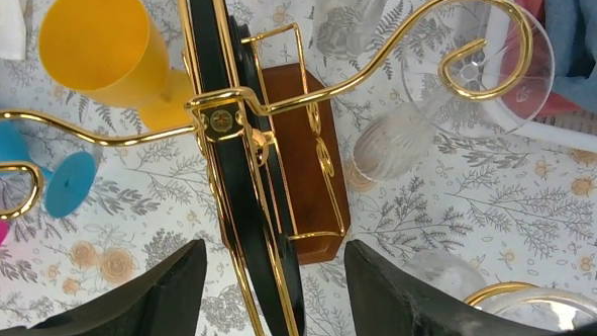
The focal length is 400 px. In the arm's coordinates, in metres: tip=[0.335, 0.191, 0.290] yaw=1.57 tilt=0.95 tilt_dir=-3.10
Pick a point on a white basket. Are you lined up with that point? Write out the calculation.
White basket: pixel (573, 130)
Spot straight below the gripper: (278, 243)
Offset right in the image ≈ 0.248 m
Offset up in the image ≈ 0.090 m
Image right, in the arm's axes = (cos(yaw), sin(yaw)) = (cos(1.57), sin(1.57)) = (0.001, 1.000)
Image up, in the arm's axes = (-sin(yaw), cos(yaw)) = (-1.000, 0.001)
Move = offset right × image right + offset up × image up = 0.248 × (0.001, 1.000) + 0.090 × (-1.000, 0.001) = (-0.090, 0.248) m
Target = tip + move = (0.335, 0.191) + (-0.090, 0.248) = (0.245, 0.439) m
Length of the move = √((-0.090)² + 0.248²) = 0.264 m
Lined up (within 0.02 m)? 0.264 ≥ 0.02, so no
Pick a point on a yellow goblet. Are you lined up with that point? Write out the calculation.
Yellow goblet: pixel (102, 45)
Spot straight below the gripper: (278, 243)
Offset right in the image ≈ -0.152 m
Offset up in the image ≈ 0.154 m
Image right, in the arm's axes = (cos(yaw), sin(yaw)) = (cos(1.57), sin(1.57)) = (0.001, 1.000)
Image up, in the arm's axes = (-sin(yaw), cos(yaw)) = (-1.000, 0.001)
Move = offset right × image right + offset up × image up = -0.152 × (0.001, 1.000) + 0.154 × (-1.000, 0.001) = (-0.154, -0.152) m
Target = tip + move = (0.335, 0.191) + (-0.154, -0.152) = (0.181, 0.039) m
Length of the move = √((-0.154)² + (-0.152)²) = 0.216 m
Lined up (within 0.02 m)? 0.216 ≥ 0.02, so no
